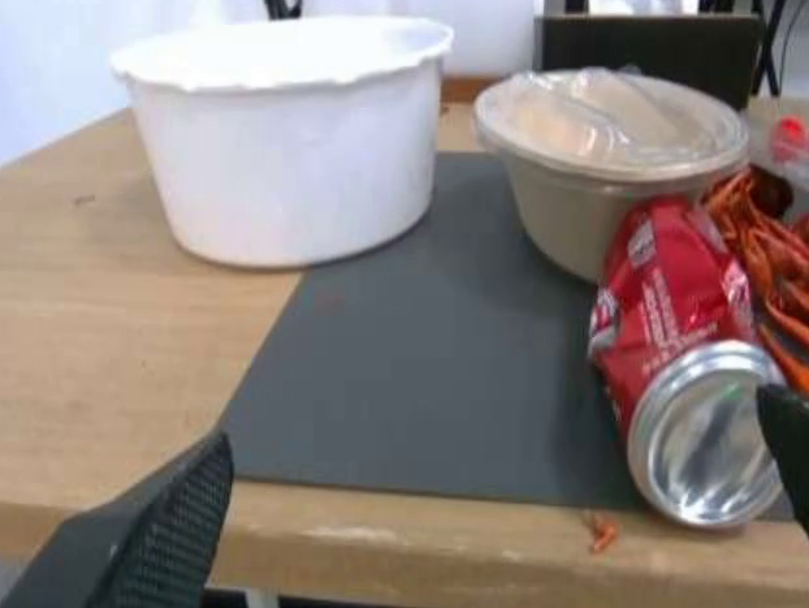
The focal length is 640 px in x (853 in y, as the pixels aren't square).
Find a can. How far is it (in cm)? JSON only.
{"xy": [682, 354], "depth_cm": 20.3}
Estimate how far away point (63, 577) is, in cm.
8.1
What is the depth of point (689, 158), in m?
0.304
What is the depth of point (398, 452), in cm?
26.2
